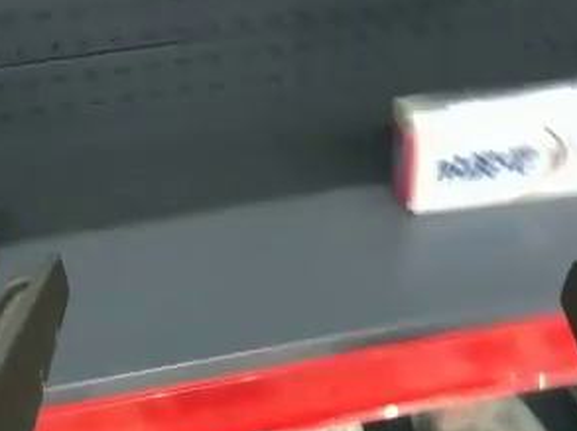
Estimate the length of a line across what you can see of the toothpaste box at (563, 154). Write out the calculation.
True span ~ 6.9 cm
Opposite edges: (554, 83), (569, 194)
Span in pixels = sqrt((569 - 554)**2 + (194 - 83)**2) = 112 px
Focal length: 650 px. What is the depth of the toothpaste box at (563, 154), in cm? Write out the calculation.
Depth = focal length * true span / span in pixels = 650 * 6.9 / 112 = 40.0 cm
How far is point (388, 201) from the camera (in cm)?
41.7
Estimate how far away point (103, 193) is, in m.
0.454
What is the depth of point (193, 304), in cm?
36.3
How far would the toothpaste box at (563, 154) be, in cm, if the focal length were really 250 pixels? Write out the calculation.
Depth = focal length * true span / span in pixels = 250 * 6.9 / 112 = 15.4 cm
